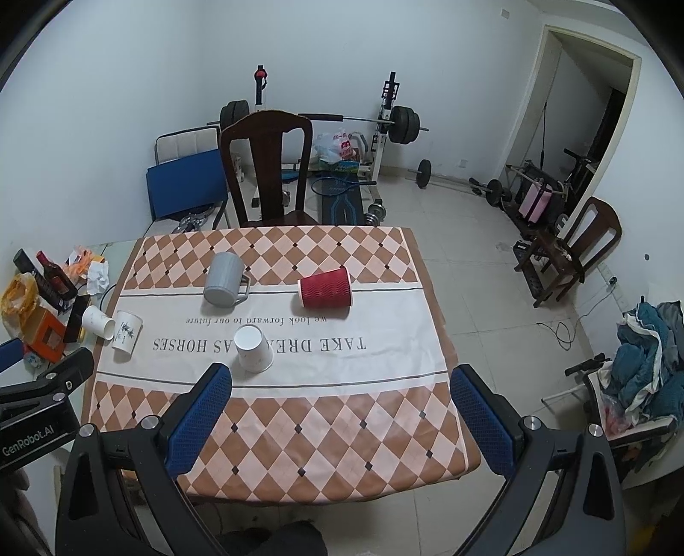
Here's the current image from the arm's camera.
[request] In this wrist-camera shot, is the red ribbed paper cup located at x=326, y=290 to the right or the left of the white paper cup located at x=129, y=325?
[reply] right
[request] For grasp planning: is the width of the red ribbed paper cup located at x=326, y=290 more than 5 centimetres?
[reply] yes
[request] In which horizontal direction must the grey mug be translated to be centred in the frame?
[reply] right
